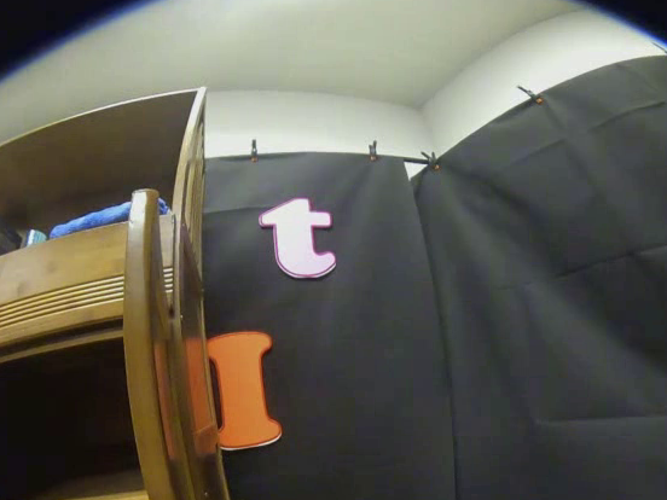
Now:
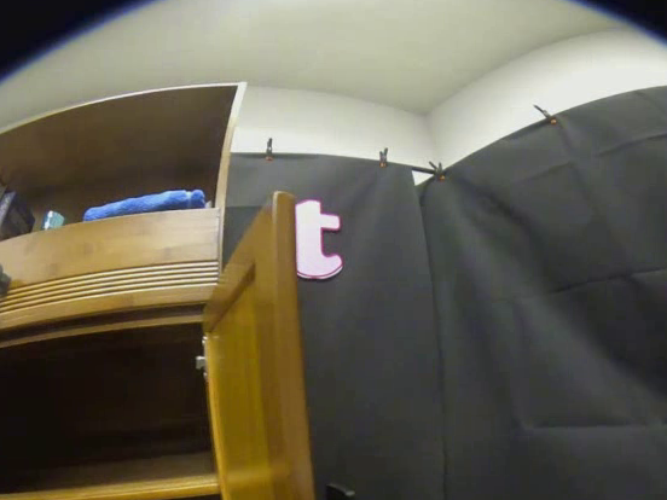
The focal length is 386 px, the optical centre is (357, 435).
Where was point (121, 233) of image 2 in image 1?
[82, 248]
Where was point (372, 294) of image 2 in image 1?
[370, 289]
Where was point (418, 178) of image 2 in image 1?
[411, 169]
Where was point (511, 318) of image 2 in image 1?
[516, 306]
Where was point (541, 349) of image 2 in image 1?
[549, 338]
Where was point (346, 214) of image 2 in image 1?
[337, 210]
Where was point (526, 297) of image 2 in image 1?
[529, 284]
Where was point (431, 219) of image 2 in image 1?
[428, 209]
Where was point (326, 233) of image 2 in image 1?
[317, 231]
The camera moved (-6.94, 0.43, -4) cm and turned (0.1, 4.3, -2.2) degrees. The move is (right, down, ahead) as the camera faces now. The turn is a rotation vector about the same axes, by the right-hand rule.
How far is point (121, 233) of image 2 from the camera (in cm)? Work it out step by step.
In image 1: (82, 248)
Lens distortion: too large to triangulate
Depth by eye ≈ 36.1 cm
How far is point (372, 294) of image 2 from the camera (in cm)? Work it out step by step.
In image 1: (370, 289)
Lens distortion: too large to triangulate
Depth by eye ≈ 114.6 cm
